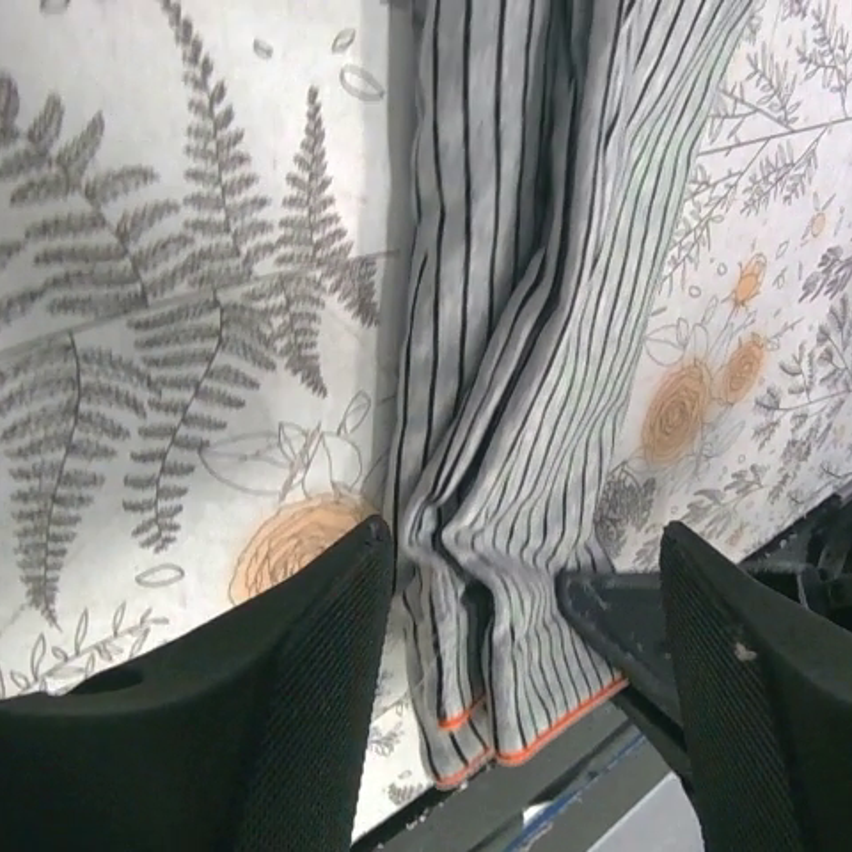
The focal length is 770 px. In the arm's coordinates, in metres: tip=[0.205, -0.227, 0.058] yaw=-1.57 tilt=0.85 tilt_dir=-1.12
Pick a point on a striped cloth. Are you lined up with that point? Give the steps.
Striped cloth: pixel (570, 84)
Where the gripper would land, going straight down: (373, 433)
Offset right in the image ≈ 0.050 m
Offset up in the image ≈ 0.073 m
Image right, in the arm's axes = (cos(yaw), sin(yaw)) = (cos(-1.57), sin(-1.57)) = (0.001, -1.000)
Image up, in the arm's axes = (-sin(yaw), cos(yaw)) = (1.000, 0.001)
Move = offset right × image right + offset up × image up = 0.050 × (0.001, -1.000) + 0.073 × (1.000, 0.001) = (0.073, -0.050) m
Goal = tip + move = (0.205, -0.227) + (0.073, -0.050) = (0.278, -0.277) m
Length of the move = √(0.073² + (-0.050)²) = 0.088 m
Lined up (within 0.02 m)? 0.088 ≥ 0.02, so no
